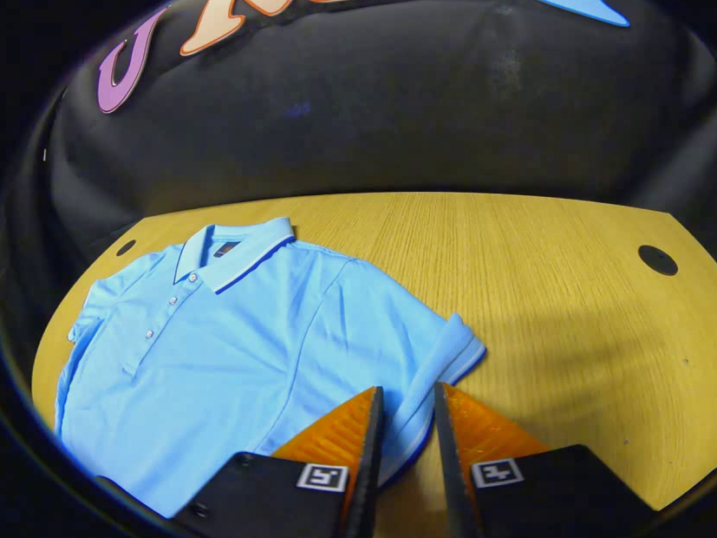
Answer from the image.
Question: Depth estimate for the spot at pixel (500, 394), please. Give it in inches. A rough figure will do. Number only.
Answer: 5

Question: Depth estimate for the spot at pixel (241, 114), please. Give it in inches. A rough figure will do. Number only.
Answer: 12

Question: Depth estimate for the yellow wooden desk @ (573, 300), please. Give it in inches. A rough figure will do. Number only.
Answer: 6

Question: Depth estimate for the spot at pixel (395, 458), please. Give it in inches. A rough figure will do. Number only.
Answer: 4

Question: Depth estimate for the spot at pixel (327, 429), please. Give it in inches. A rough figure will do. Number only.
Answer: 4

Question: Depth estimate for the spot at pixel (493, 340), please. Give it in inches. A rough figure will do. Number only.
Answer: 6

